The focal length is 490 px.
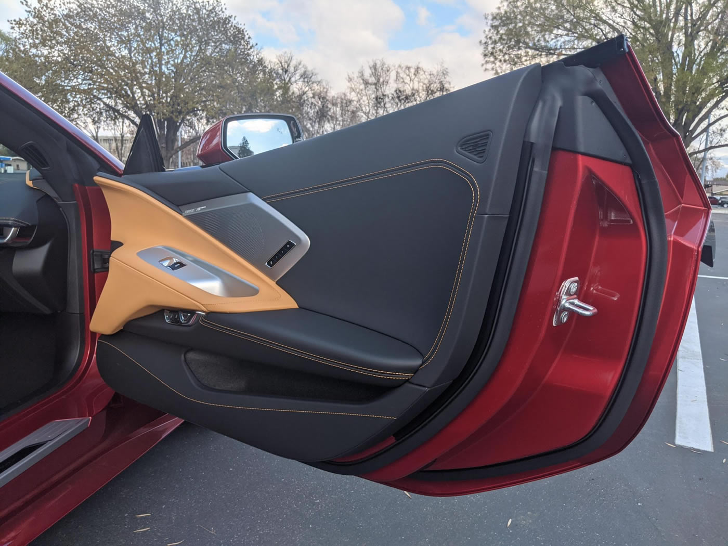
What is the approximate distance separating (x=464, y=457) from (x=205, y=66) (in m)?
24.1

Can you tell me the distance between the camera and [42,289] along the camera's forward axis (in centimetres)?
211

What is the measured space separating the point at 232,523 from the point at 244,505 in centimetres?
12

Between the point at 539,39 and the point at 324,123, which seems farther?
the point at 324,123

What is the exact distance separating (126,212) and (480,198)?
1279 millimetres

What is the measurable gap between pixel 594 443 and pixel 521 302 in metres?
0.49

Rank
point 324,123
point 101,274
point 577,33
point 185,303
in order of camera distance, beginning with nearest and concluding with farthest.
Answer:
1. point 185,303
2. point 101,274
3. point 577,33
4. point 324,123

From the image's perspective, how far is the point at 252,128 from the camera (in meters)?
2.64

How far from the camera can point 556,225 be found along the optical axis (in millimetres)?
1179

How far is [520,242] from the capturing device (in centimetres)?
118

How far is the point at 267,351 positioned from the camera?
4.81 ft

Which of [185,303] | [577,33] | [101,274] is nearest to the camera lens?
[185,303]

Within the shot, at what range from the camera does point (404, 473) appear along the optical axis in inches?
56.5

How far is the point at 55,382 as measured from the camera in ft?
6.60

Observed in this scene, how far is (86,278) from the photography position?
2084 mm

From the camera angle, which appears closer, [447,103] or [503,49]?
[447,103]

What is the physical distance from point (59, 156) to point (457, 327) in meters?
1.76

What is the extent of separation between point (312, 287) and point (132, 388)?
2.70ft

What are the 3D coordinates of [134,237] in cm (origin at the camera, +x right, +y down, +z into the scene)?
(-82, -13, 175)

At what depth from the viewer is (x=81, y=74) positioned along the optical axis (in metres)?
20.3

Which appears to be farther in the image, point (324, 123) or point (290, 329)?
point (324, 123)

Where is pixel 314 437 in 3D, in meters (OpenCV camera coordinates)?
(-0.14, 0.49, 1.44)

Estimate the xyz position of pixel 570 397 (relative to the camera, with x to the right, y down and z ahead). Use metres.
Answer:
(0.57, 0.34, 1.34)
